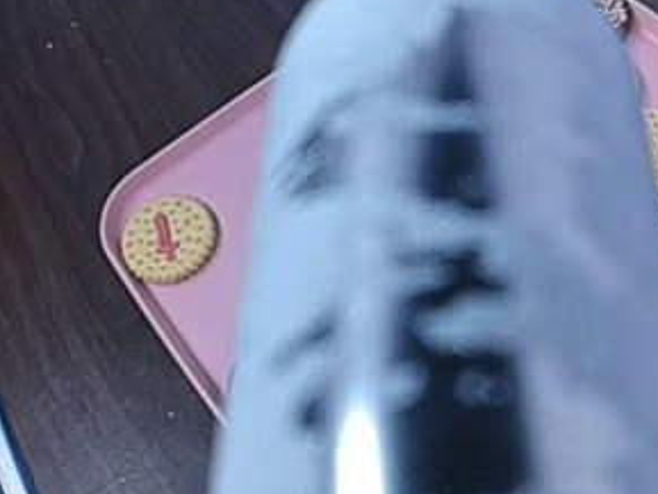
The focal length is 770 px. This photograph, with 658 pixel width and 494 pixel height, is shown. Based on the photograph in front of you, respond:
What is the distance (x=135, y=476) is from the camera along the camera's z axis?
1.088 ft

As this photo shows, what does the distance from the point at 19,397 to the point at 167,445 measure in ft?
0.280

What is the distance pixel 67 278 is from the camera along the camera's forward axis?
0.387m

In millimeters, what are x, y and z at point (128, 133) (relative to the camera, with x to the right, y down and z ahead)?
(-114, -62, 426)

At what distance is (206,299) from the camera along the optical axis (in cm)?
36.4

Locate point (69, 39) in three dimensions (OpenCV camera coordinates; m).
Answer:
(-0.172, -0.130, 0.474)

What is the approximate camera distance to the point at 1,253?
1.321 feet

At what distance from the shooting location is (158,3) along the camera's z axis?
0.475 meters

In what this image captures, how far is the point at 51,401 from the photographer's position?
0.356m

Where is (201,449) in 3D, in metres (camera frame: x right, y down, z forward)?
(-0.057, 0.089, 0.332)

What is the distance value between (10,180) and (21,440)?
0.155 metres

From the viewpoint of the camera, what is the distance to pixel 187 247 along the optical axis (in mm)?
371

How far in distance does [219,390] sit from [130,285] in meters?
0.066

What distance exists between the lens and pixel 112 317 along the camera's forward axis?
372mm

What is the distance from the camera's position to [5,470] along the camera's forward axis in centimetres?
34.4
